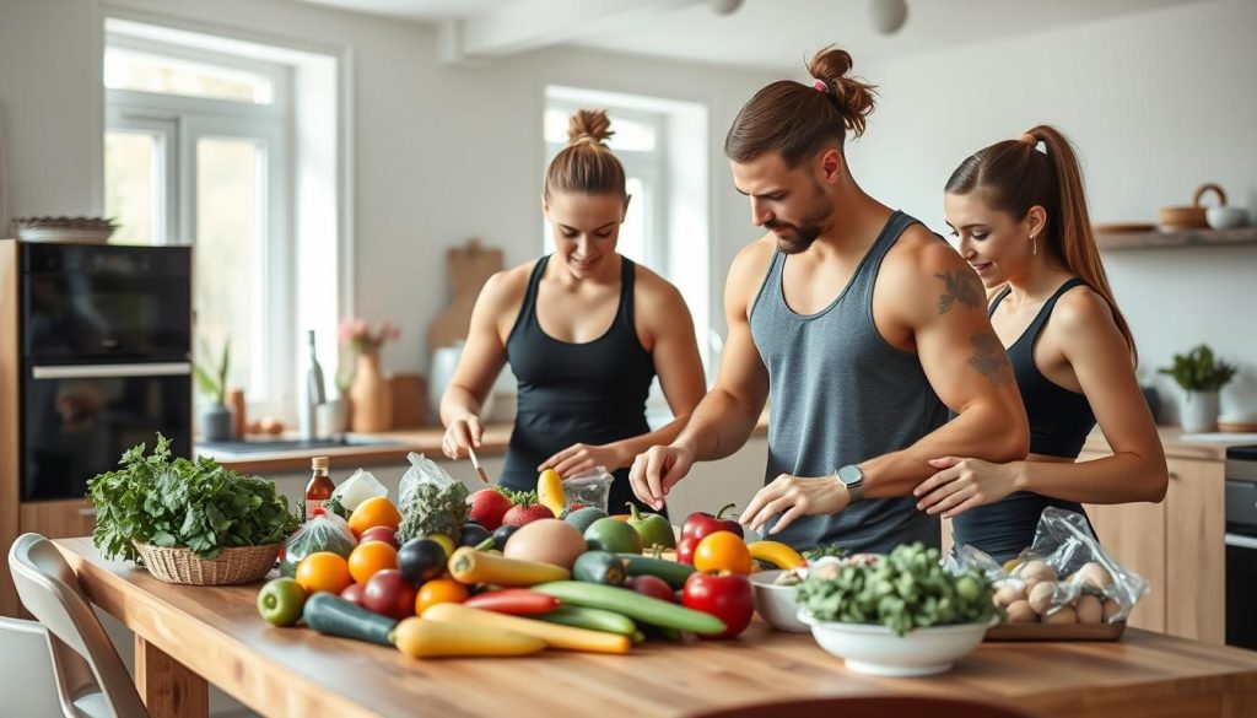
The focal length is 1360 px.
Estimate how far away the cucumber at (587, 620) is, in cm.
165.0
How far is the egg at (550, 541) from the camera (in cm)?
180.1
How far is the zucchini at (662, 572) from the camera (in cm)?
176.8
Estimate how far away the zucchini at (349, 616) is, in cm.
171.8
